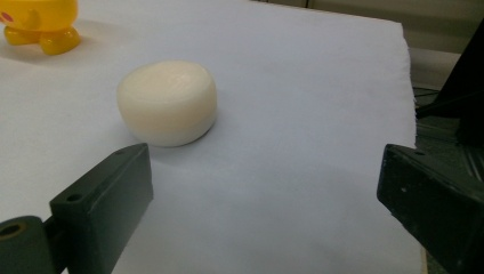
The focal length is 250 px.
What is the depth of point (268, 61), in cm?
26.3
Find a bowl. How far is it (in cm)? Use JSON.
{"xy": [38, 22], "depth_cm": 24.6}
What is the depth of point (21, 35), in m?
0.280
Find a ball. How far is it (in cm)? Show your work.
Position in the image: (168, 103)
Endpoints: (117, 103), (216, 103)
Span in the image = 216 - 117 = 99 px
Actual span ≈ 6.3 cm
Distance = focal length × actual span / span in the image = 250 × 6.3 / 99 = 15.9 cm
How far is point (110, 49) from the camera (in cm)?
28.1
